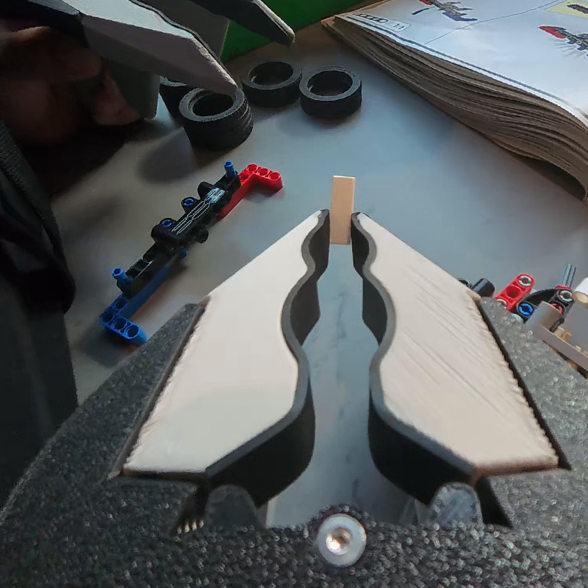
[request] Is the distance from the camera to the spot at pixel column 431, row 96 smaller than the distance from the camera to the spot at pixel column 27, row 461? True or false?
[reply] false
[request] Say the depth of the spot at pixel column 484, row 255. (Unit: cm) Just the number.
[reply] 20.7
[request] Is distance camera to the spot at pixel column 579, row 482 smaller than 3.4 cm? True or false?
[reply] false
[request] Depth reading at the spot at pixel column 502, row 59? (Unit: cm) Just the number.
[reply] 23.5
